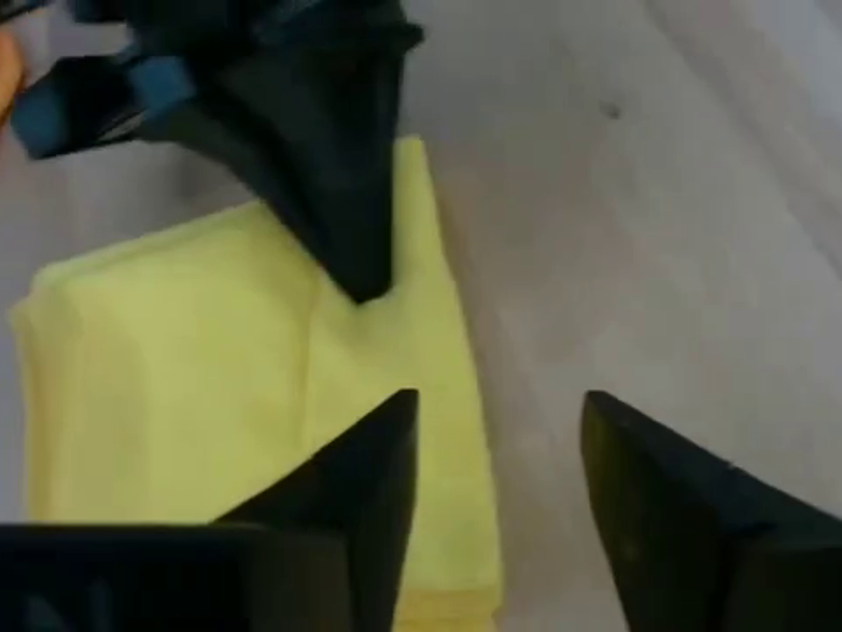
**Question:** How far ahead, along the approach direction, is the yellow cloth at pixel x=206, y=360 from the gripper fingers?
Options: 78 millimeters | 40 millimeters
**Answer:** 78 millimeters

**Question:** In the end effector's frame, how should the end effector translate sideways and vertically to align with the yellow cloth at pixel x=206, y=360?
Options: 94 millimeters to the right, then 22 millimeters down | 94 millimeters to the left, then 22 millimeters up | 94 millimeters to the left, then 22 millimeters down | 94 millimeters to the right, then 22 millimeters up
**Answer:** 94 millimeters to the left, then 22 millimeters down

